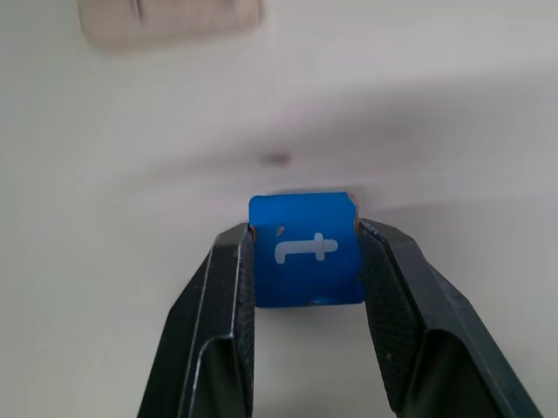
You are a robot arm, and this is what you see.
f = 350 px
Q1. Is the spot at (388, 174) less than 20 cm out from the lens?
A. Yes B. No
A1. A

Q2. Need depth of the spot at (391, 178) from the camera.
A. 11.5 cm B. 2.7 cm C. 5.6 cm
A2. A

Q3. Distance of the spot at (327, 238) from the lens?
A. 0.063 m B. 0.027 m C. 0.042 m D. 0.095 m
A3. D

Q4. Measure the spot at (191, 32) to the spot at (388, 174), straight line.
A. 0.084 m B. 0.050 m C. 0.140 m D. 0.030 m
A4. A

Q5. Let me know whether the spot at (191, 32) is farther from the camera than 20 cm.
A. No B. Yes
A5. A

